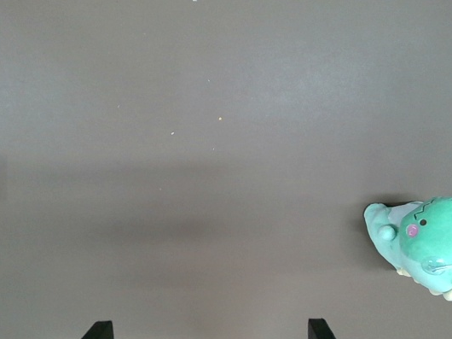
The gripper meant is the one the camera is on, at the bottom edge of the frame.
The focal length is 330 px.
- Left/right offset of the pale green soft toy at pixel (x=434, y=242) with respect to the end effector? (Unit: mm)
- Probably 261 mm to the right.
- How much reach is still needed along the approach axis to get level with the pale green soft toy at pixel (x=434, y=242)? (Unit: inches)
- Around 9.3 in to go.
